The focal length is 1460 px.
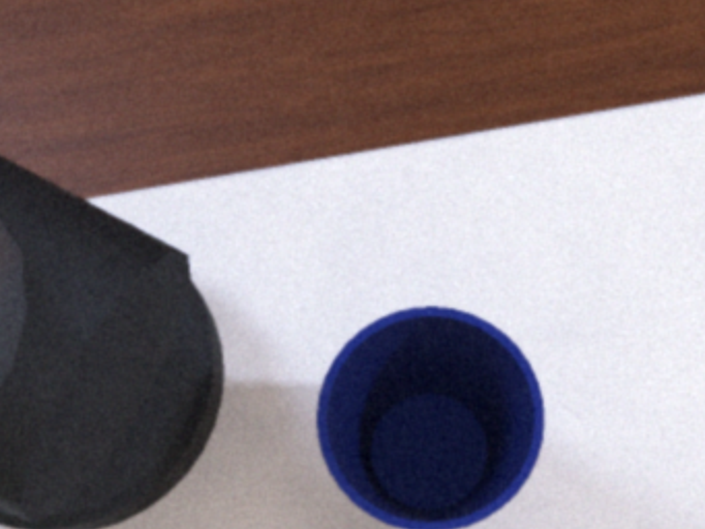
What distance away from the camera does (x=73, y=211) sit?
0.39 metres

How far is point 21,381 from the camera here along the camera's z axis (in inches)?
14.25

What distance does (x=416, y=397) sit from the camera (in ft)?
1.68

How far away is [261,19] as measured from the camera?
140.5 centimetres

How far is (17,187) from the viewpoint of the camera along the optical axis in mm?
391
